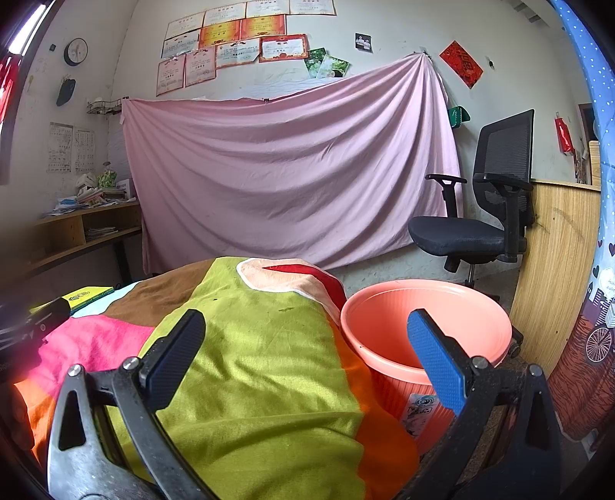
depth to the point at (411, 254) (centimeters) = 132
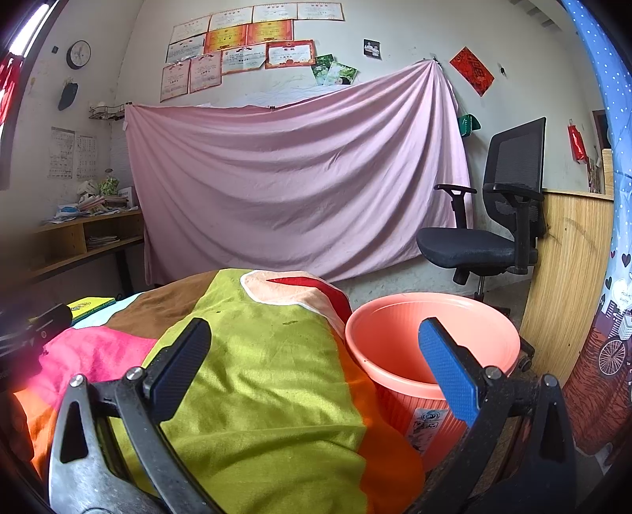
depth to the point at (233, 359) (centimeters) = 22
